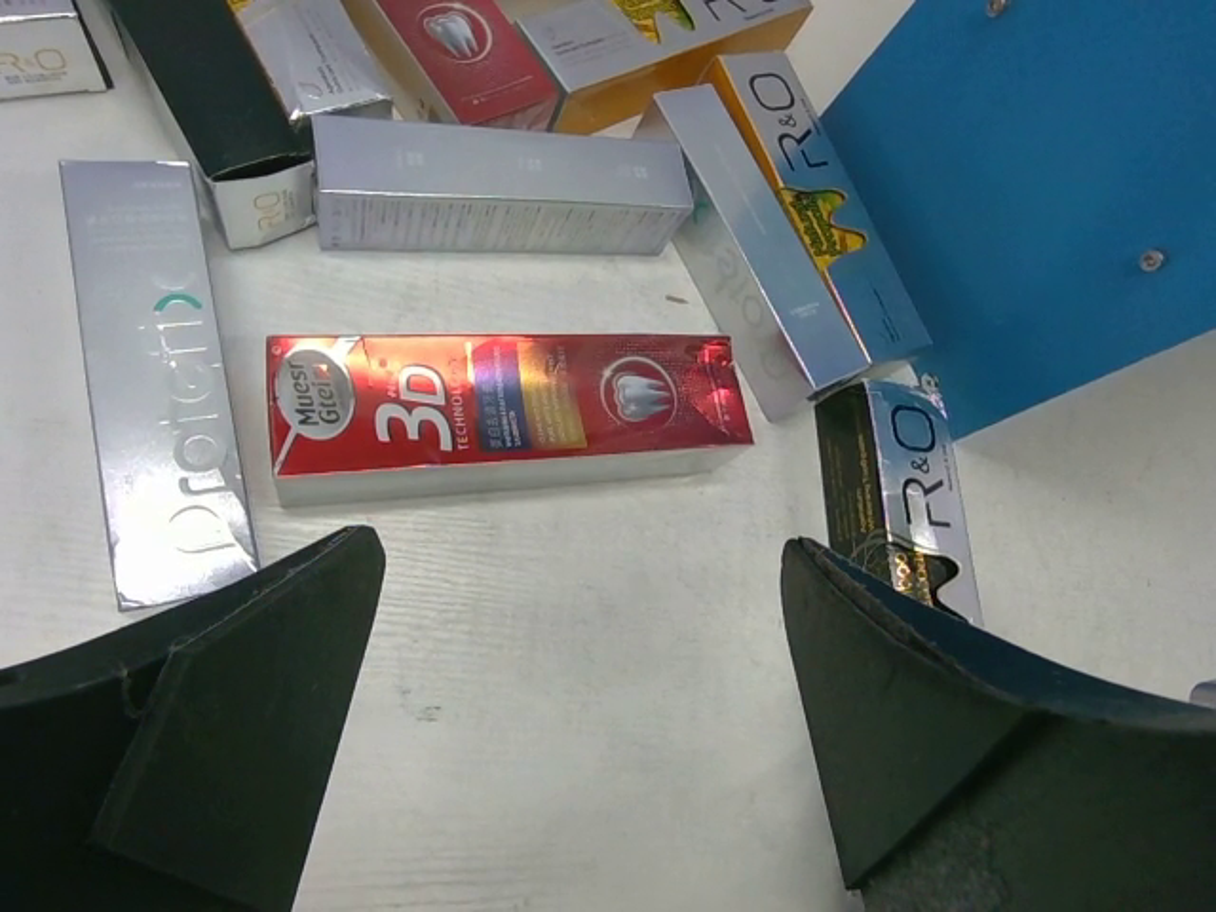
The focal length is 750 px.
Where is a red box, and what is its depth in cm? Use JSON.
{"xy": [377, 417], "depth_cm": 27.7}
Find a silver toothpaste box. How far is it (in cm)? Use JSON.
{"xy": [175, 502], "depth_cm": 24.8}
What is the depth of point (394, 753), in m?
0.28
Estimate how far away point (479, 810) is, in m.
0.28
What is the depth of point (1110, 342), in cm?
32.5
